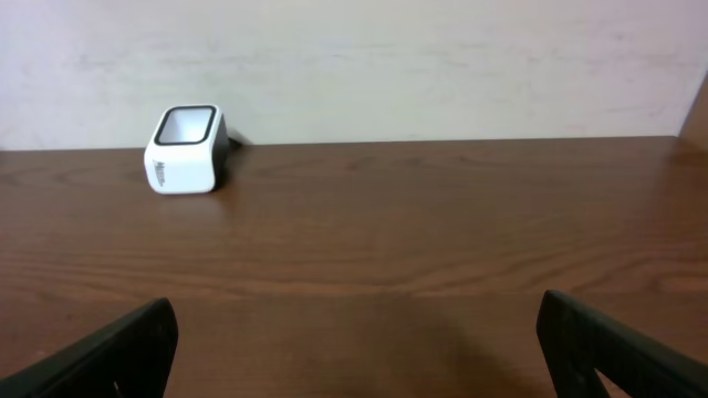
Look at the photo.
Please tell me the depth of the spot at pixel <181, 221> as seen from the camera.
0.427 m.
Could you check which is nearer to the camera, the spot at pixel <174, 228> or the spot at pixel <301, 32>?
The spot at pixel <174, 228>.
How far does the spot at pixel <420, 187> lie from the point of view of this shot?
0.477 m.
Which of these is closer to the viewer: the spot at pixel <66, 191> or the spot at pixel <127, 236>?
The spot at pixel <127, 236>.
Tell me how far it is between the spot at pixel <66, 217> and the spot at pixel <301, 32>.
0.396 m.
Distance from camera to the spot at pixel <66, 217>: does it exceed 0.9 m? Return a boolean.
False
